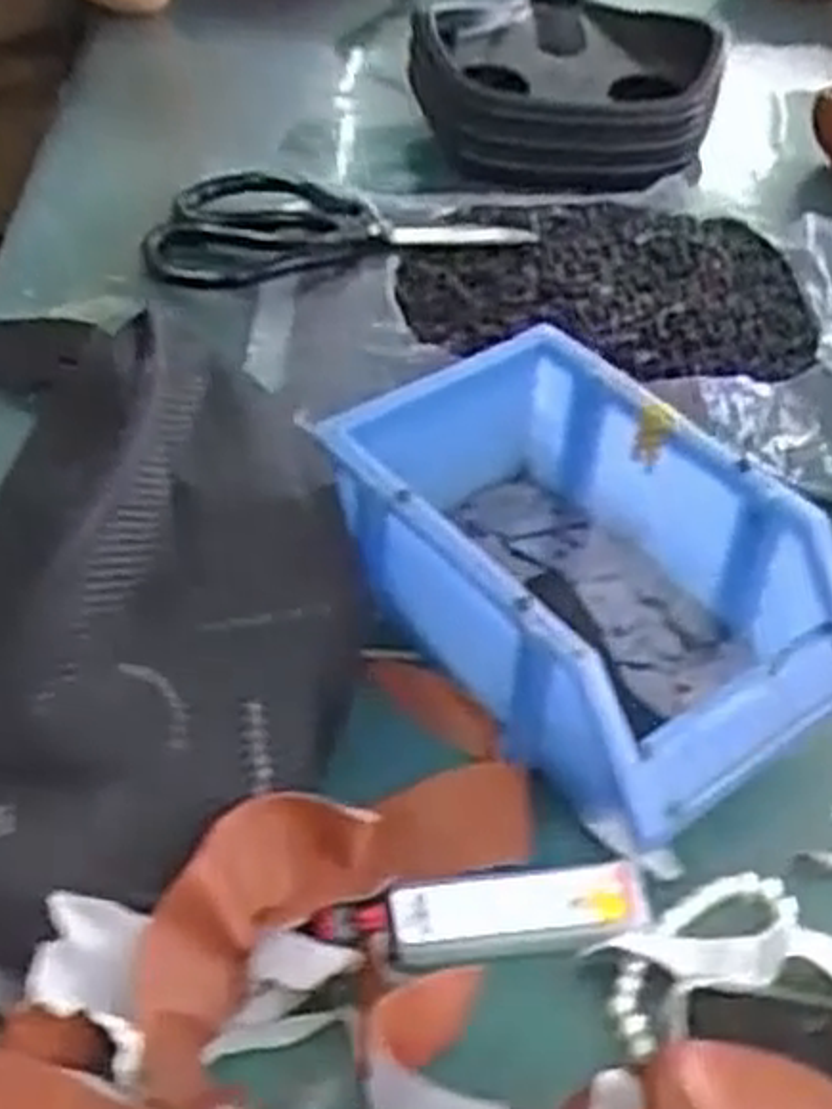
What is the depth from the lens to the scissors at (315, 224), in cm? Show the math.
Edge pixels: (161, 281), (528, 227)
Actual size across the view ≈ 18.6 cm
Size in pixels = √((528 - 161)² + (281 - 227)²) = 371 px
Focal length ≈ 1430 px
Depth = focal length · actual size / size in pixels = 1430 · 18.6 / 371 = 71.7 cm
